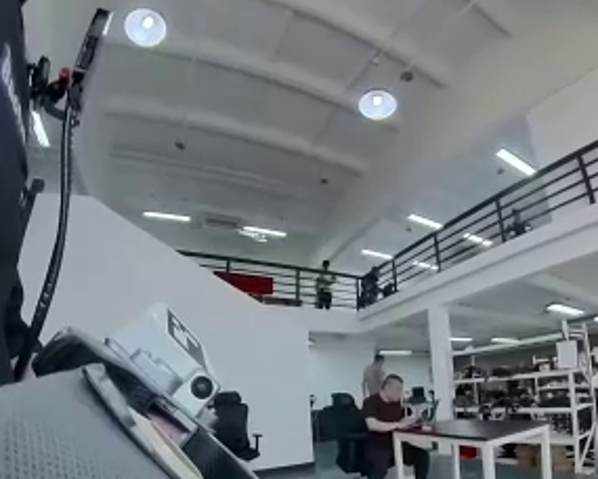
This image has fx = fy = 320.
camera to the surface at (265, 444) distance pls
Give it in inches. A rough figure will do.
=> roughly 144 in
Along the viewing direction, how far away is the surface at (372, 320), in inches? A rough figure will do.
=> roughly 231 in
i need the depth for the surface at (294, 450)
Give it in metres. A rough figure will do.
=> roughly 3.73 m
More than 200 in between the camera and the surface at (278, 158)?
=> yep
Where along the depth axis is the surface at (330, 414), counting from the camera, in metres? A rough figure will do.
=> roughly 2.81 m
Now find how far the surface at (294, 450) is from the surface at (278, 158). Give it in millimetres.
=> roughly 5610 mm
